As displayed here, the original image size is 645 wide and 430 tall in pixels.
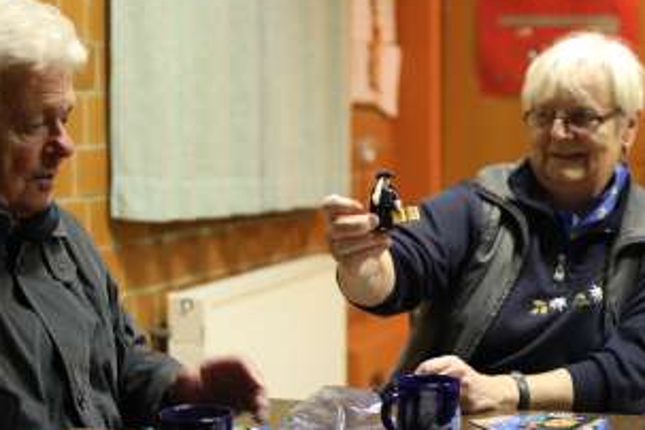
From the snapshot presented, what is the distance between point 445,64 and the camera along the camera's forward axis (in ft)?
16.4

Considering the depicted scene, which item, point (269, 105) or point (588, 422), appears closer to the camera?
point (588, 422)

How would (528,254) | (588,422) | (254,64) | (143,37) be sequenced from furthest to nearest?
(254,64), (143,37), (528,254), (588,422)

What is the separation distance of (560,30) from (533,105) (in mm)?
2500

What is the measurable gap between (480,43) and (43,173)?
3.45 meters

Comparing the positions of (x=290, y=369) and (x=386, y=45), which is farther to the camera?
(x=386, y=45)

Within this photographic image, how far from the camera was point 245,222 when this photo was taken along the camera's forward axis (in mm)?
3570

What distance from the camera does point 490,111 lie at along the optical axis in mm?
4968

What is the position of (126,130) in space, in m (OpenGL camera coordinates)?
(-0.44, 0.19, -2.85)

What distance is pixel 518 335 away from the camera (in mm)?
2286

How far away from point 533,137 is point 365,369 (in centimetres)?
208

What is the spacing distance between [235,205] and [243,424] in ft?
5.66

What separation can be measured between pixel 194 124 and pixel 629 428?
5.40 ft

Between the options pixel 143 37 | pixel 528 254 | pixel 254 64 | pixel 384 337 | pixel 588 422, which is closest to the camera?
pixel 588 422

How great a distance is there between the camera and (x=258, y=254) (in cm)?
366

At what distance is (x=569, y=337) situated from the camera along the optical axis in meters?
2.26

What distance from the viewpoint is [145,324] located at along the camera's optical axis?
3032 millimetres

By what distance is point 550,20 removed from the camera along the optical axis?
4.85m

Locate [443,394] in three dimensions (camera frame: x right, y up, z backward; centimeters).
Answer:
(15, -22, -155)

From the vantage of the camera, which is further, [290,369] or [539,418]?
[290,369]

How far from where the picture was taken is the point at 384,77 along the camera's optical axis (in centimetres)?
478

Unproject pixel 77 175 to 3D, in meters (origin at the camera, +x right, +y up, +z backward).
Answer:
(-0.52, 0.08, -2.73)

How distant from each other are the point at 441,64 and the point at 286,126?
148 centimetres
